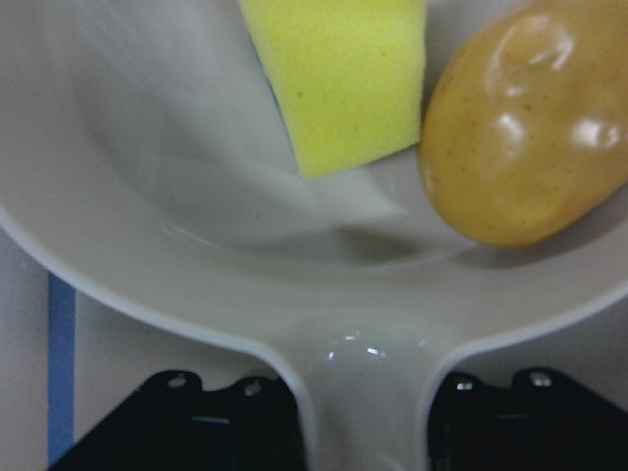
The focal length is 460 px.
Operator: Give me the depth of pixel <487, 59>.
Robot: 12.6 cm.
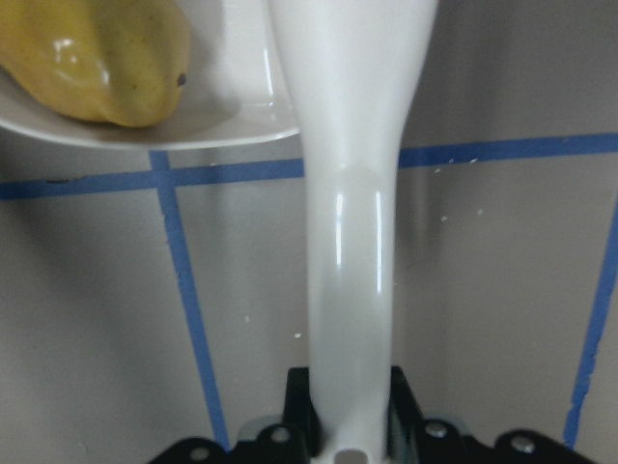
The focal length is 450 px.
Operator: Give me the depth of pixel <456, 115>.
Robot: 21.6 cm.
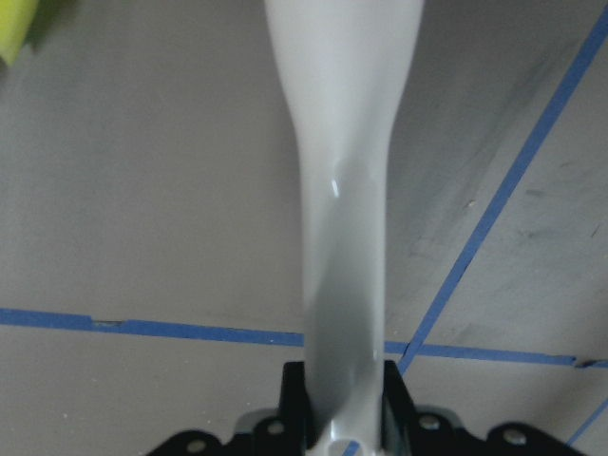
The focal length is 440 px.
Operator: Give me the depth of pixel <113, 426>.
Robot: 25.6 cm.
